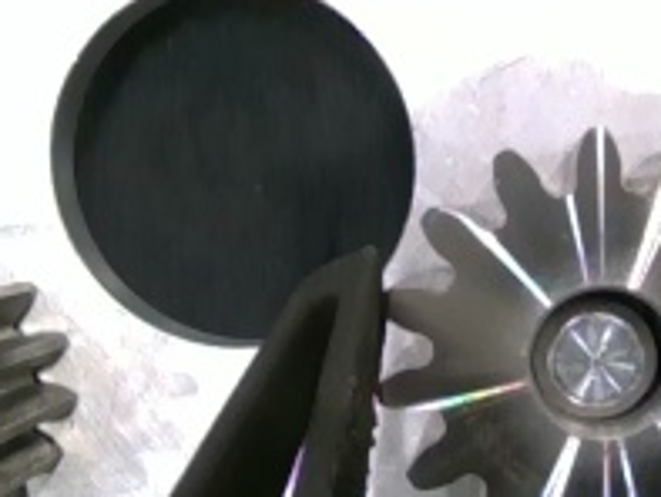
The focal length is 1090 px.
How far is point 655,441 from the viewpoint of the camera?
0.111m

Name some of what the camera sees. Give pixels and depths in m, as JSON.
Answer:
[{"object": "larger gear", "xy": [595, 357], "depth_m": 0.115}]

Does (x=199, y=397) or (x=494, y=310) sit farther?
(x=199, y=397)

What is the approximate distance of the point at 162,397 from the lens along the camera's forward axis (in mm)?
159

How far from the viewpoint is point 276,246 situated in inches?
6.37

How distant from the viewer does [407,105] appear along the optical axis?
15.1cm

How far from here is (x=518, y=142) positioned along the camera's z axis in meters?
0.148

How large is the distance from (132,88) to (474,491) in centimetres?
7.6

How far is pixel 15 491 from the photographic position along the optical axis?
0.156 m

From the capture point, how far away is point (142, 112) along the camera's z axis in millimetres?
165

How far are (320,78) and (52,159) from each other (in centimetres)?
4.0

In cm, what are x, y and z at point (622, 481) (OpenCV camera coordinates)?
(3.1, 2.5, 11.2)

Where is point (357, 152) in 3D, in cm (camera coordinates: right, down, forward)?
(0.4, -1.3, 15.8)

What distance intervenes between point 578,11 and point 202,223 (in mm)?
61

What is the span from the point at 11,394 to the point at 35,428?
0.48 inches

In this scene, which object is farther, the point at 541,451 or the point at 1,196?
the point at 1,196

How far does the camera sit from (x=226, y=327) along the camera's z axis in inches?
6.46

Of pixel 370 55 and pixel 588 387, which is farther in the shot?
pixel 370 55
